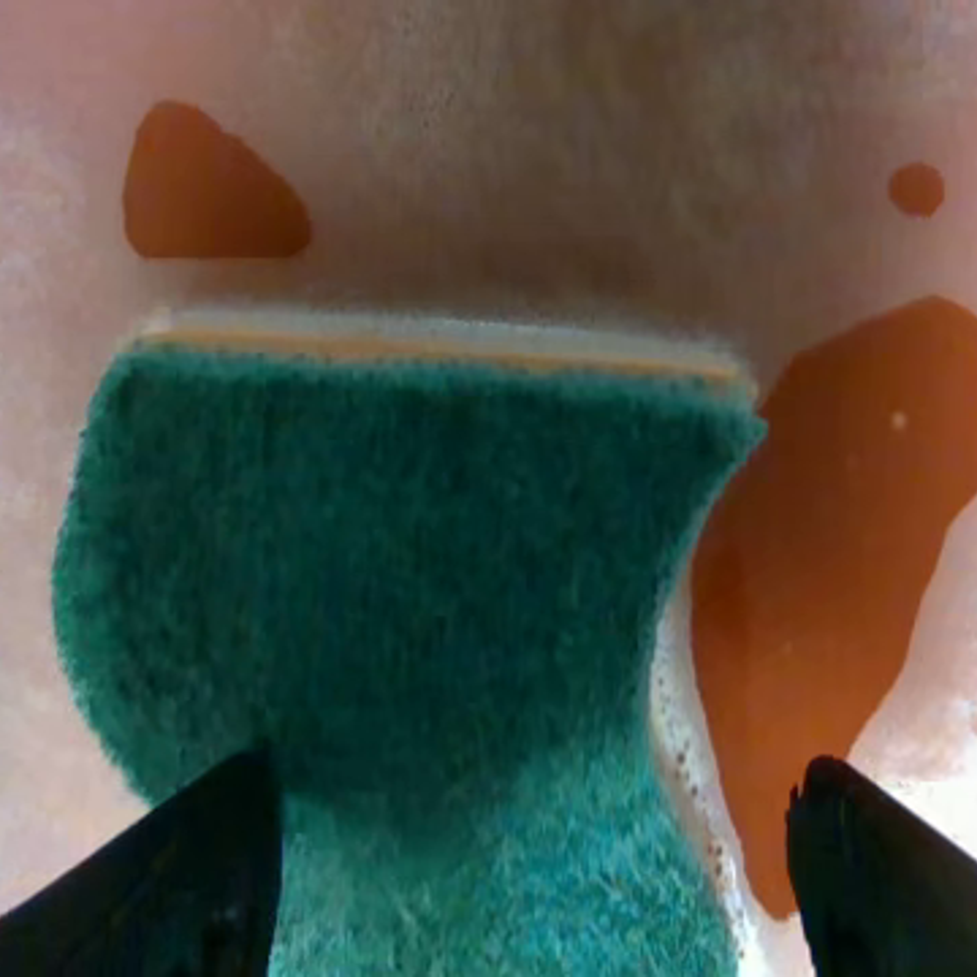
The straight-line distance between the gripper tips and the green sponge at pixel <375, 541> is 1.3 inches.
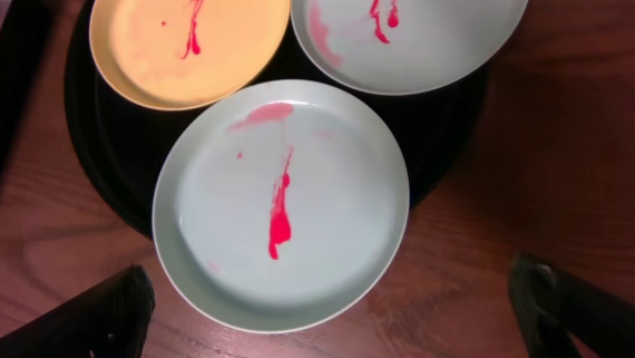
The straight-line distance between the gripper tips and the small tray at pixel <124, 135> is 11.3 inches.
